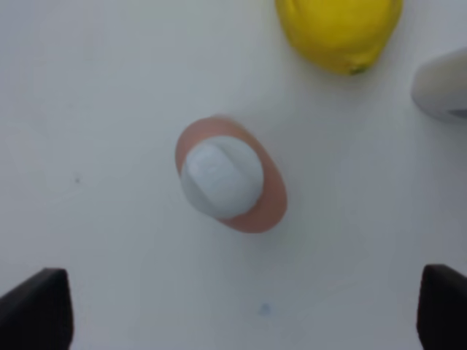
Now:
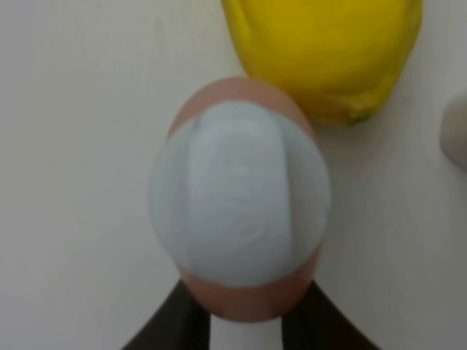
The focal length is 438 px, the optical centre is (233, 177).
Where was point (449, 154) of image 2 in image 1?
[416, 100]
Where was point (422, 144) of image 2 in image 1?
[399, 93]
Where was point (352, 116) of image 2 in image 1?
[353, 68]
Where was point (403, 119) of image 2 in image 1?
[388, 75]
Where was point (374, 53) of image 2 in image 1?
[369, 28]
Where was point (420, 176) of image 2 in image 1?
[396, 115]
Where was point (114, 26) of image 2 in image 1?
out of view
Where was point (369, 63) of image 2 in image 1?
[366, 34]
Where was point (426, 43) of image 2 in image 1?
[408, 22]
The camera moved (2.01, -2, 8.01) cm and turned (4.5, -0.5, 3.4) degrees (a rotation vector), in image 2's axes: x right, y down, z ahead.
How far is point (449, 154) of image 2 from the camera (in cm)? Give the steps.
Same point in image 1: (416, 100)
Lens distortion: small
With the camera's turn undone = (416, 100) rotated by (-4.5, 0.5, -3.4) degrees = (415, 124)
Parallax in x = 415 - 449 = -34 px
Pixels from centre = 415 - 233 = 182 px
Depth = (focal length * move right - pixels from centre * move ahead) / parallax = (438 * 2.01 - 182 * 8.01) / (-34) = (880.38 - 1457.82) / (-34) = -577.44 / (-34) = 17.0 cm
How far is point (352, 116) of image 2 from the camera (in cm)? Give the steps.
Same point in image 1: (353, 68)
Lens distortion: small
With the camera's turn undone = (353, 68) rotated by (-4.5, 0.5, -3.4) degrees = (349, 97)
Parallax in y = 97 - 116 = -19 px
Pixels from centre = 97 - 177 = -80 px
Depth = (focal length * move down - pixels from centre * move ahead) / parallax = (438 * (-2) - (-80) * 8.01) / (-19) = (-876 - (-640.8)) / (-19) = -235.2 / (-19) = 12.4 cm
